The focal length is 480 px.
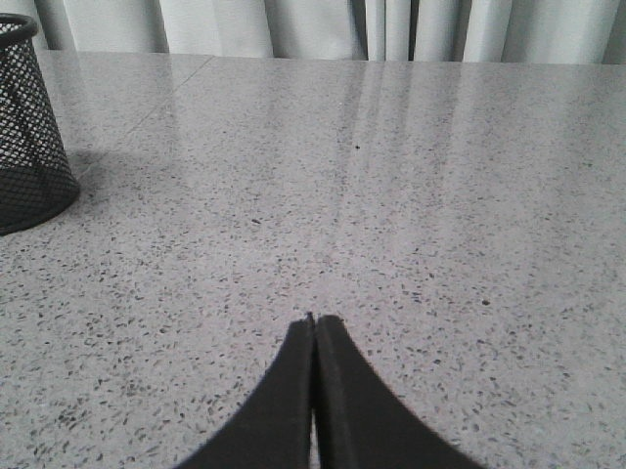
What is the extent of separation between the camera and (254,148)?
1.170ft

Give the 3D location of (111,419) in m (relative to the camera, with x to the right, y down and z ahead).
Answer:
(-0.070, 0.067, 0.165)

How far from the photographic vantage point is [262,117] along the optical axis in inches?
16.15

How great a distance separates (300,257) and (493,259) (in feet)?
0.316

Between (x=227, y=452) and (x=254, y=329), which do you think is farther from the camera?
(x=254, y=329)

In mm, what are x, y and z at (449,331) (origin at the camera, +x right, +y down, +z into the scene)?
(55, 44, 199)

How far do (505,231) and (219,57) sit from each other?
0.428 m

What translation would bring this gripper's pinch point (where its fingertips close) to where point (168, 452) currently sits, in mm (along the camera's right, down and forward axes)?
(-48, 41, 37)

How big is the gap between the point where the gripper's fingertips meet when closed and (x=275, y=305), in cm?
9.6

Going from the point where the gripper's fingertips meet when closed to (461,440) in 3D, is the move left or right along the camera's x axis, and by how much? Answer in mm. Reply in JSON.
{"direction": "right", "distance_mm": 47}

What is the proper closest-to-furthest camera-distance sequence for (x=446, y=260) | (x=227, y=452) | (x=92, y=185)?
(x=227, y=452)
(x=446, y=260)
(x=92, y=185)

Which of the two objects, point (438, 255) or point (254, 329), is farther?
point (438, 255)

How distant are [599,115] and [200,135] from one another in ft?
1.094

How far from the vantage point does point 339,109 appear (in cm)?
42.7

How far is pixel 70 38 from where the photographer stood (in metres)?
0.615

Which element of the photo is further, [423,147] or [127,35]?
[127,35]

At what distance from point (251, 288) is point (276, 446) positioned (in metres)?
0.158

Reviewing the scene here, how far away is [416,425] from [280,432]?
0.78 inches

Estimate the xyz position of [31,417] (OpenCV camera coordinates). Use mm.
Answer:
(-97, 66, 165)

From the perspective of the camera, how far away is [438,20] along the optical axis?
576mm

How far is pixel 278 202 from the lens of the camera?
0.288m

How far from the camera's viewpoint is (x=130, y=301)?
8.43 inches

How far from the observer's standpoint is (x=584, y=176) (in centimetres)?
31.5

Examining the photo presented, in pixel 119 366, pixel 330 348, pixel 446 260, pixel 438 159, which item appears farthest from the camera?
pixel 438 159

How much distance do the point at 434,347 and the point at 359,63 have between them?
428mm

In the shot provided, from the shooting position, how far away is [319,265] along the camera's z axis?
0.775 ft

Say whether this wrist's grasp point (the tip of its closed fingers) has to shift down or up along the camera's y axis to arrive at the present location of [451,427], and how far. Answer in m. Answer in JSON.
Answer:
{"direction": "down", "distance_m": 0.036}
